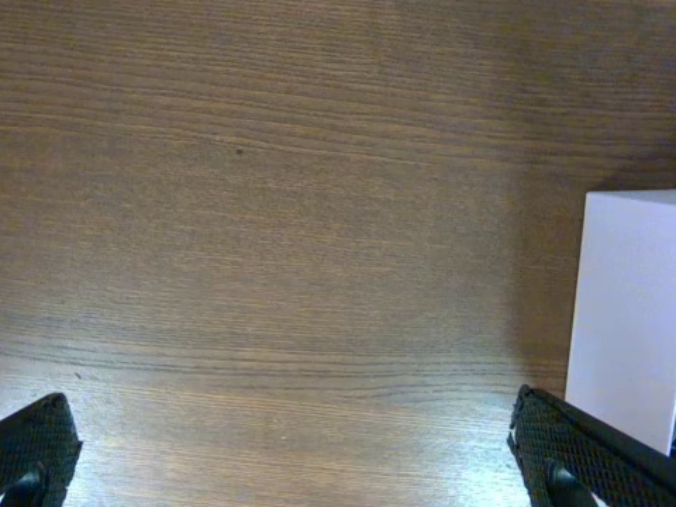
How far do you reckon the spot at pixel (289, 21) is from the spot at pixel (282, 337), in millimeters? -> I get 205 millimeters.
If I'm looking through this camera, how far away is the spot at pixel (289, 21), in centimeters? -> Estimated at 27.7 centimeters.
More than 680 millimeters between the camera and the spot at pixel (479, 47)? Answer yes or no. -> No.
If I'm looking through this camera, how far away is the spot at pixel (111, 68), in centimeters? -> 27.6 centimeters, roughly.
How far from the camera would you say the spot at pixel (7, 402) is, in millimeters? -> Looks like 319 millimeters.
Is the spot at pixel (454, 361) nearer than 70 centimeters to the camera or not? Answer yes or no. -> Yes.
